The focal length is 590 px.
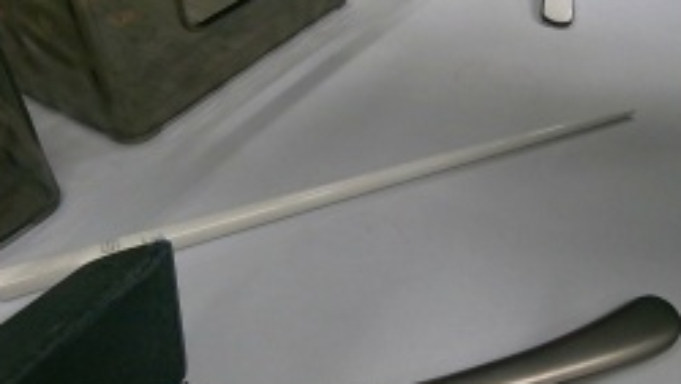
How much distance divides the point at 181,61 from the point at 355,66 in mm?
78

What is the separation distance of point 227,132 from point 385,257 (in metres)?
0.09

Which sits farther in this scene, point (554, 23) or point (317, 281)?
point (554, 23)

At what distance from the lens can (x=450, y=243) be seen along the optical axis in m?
0.19

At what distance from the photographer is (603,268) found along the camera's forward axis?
0.18m

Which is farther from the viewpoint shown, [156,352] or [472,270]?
[472,270]

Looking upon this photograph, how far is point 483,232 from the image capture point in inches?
7.74

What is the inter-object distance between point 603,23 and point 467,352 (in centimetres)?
22.8

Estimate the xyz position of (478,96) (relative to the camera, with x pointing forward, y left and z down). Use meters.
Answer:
(0.256, -0.061, -0.042)

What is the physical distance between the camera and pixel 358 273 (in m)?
0.18

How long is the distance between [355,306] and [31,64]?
0.15 m

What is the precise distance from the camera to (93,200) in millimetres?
208

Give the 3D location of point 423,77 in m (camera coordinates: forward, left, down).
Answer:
(0.266, -0.038, -0.051)

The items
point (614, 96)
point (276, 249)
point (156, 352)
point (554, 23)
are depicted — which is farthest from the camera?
point (554, 23)

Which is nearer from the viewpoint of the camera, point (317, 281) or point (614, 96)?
point (317, 281)

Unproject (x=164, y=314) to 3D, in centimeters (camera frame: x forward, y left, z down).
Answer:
(8.2, 2.3, 1.7)

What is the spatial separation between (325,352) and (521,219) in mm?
85

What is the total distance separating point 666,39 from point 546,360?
0.22 metres

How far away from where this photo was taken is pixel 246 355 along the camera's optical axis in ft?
0.54

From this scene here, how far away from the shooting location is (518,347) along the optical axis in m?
0.16

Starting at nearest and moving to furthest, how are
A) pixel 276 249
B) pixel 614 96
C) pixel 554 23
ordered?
pixel 276 249, pixel 614 96, pixel 554 23

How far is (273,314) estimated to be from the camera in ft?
0.57

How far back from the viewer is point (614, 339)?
0.16 meters
